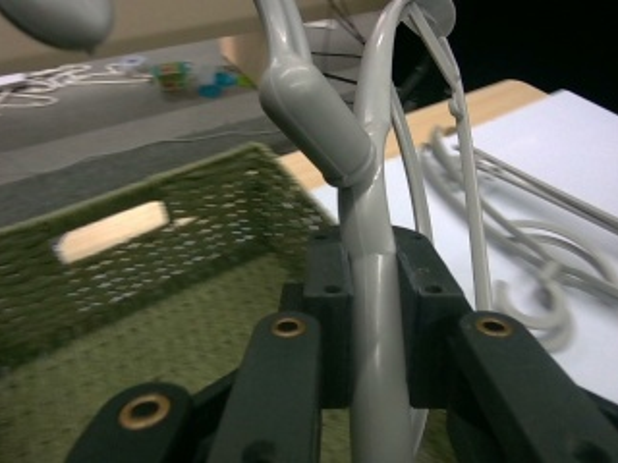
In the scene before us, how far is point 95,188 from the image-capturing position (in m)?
1.523

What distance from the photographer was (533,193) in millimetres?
481

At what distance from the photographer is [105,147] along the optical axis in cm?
169.0

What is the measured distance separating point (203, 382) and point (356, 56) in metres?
2.044

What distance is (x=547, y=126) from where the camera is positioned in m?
0.608

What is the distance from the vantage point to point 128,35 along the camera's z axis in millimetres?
1425

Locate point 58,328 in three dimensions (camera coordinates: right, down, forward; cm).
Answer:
(-19.9, 7.8, 34.2)

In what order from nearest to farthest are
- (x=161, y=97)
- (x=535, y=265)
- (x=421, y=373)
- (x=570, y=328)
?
(x=421, y=373) < (x=570, y=328) < (x=535, y=265) < (x=161, y=97)

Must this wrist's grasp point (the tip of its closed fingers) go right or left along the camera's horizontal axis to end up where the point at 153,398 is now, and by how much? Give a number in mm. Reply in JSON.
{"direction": "left", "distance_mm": 38}

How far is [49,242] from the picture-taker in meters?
0.299

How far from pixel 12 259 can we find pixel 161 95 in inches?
73.40

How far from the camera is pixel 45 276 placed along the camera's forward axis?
311 mm

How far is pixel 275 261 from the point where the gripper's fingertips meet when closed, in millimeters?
308

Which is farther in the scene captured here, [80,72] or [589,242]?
[80,72]

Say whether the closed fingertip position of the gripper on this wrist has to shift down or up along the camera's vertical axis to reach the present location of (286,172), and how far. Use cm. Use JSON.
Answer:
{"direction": "up", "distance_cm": 5.3}

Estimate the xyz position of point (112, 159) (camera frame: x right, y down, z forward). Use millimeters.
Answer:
(-749, -278, 1639)

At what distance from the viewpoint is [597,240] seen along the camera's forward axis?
17.70 inches

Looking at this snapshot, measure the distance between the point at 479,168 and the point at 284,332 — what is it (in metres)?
0.485

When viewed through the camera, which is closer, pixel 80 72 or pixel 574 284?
pixel 574 284

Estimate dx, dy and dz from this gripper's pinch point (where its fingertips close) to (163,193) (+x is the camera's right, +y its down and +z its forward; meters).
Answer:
(-0.127, -0.036, 0.213)

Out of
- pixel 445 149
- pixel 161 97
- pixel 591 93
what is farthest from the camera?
pixel 161 97

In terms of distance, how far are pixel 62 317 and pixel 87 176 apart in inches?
55.07

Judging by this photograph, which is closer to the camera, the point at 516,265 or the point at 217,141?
the point at 516,265

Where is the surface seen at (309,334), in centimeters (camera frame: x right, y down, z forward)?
(0.0, 1.7, 6.9)

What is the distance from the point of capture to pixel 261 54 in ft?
5.617

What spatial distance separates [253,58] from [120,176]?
0.739m

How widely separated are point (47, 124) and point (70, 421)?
1.838 meters
